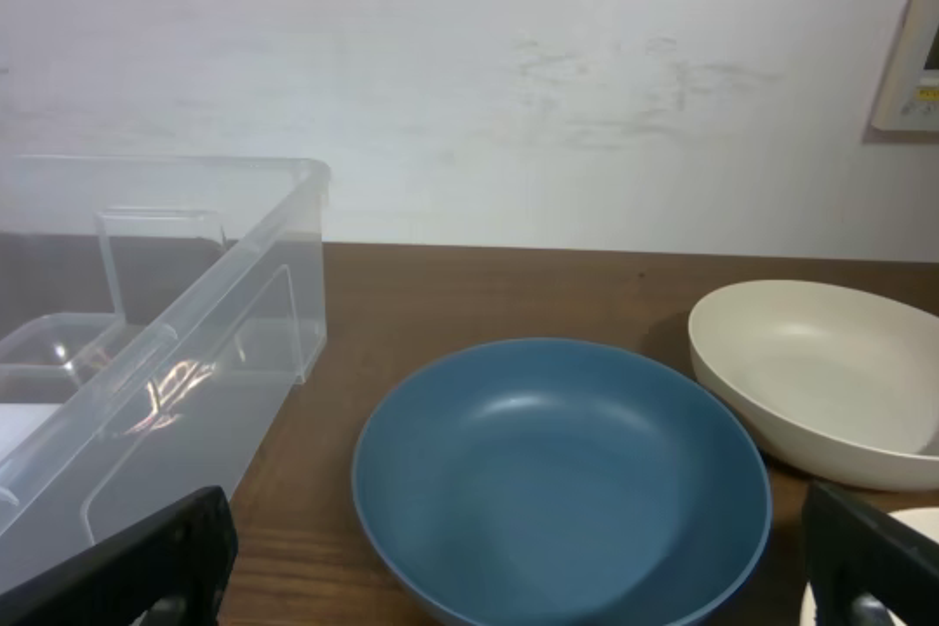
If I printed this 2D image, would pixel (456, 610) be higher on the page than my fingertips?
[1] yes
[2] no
2
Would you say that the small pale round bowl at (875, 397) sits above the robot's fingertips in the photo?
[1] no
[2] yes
2
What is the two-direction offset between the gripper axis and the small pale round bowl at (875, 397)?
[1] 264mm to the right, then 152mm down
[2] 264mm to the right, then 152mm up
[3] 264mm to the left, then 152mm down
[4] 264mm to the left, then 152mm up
1
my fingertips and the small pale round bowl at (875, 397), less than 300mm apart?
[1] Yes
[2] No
2
